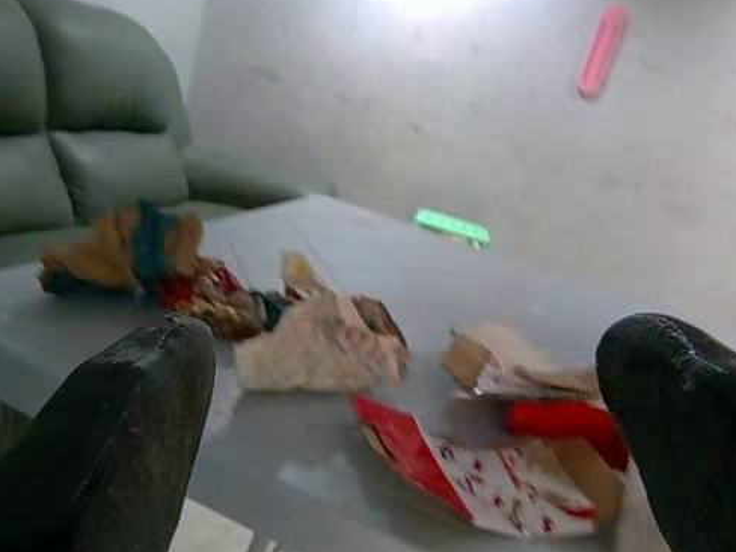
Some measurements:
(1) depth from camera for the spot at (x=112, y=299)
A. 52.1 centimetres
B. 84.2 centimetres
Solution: A
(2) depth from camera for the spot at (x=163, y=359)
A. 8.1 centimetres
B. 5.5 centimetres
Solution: A
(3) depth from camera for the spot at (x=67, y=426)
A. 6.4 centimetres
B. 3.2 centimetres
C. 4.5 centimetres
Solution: A
